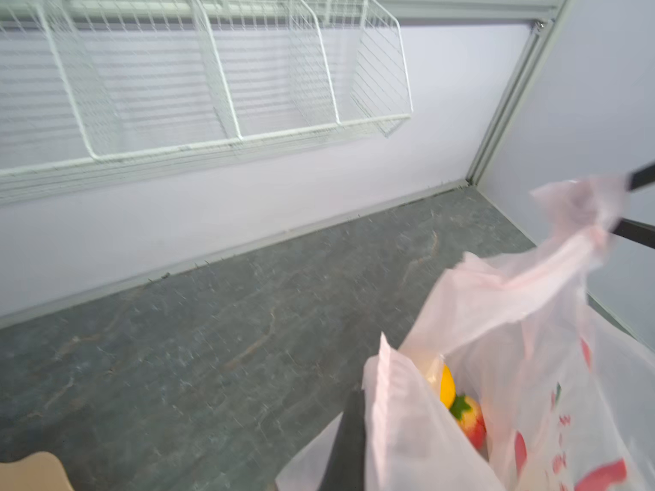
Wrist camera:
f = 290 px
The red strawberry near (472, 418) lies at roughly 343 millimetres from the camera.
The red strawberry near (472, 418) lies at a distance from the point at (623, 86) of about 603 millimetres.
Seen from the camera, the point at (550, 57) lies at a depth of 553 millimetres.
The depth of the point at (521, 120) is 635 millimetres.
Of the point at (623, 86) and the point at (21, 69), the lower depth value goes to the point at (21, 69).
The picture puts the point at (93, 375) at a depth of 449 millimetres.
